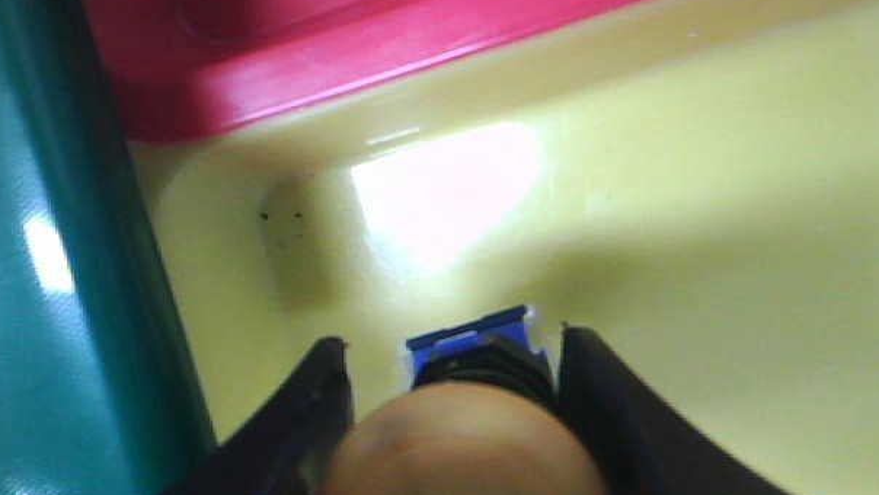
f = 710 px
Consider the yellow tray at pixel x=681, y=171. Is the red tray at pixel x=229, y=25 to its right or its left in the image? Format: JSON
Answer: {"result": "left"}
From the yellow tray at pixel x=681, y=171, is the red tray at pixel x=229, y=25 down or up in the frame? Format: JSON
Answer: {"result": "up"}
